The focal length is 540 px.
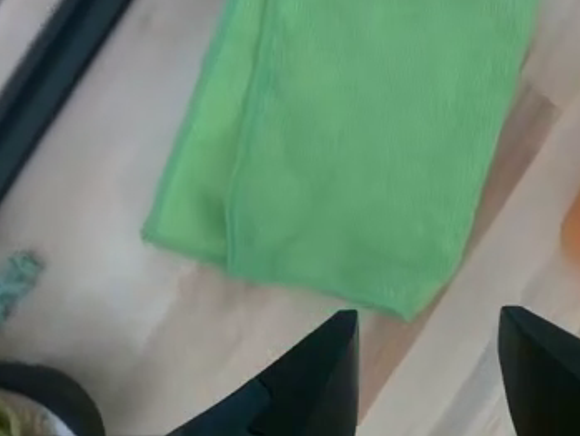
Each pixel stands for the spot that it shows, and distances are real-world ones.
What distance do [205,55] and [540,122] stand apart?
0.638 ft

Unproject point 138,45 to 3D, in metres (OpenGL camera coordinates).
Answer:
(-0.073, 0.085, -0.286)

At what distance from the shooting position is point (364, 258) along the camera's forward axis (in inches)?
11.01

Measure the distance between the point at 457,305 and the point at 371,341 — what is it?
0.188 feet

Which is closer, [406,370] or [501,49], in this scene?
[501,49]

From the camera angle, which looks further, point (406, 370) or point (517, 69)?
point (406, 370)

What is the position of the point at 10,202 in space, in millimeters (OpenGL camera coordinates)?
(-136, 7, -291)

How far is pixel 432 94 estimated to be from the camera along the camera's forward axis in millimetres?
280

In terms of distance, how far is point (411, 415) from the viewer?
320 mm

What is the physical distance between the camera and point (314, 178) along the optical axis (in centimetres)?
28.3

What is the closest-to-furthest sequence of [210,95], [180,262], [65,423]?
[65,423]
[210,95]
[180,262]

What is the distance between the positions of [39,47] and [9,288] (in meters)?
0.116

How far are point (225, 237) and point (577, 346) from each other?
0.221 m

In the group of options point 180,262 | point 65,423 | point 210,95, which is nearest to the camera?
point 65,423

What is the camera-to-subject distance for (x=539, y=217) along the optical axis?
0.312 m

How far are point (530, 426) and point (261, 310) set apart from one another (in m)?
0.231

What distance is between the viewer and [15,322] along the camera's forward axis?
29.7 centimetres

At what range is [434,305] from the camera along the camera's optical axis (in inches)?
12.35

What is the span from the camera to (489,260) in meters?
0.313

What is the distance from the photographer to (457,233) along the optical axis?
281 mm

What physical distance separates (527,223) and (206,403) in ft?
0.710

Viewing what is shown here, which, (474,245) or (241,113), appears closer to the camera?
(241,113)

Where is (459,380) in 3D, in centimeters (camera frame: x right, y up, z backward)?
(10.6, -10.1, -32.0)
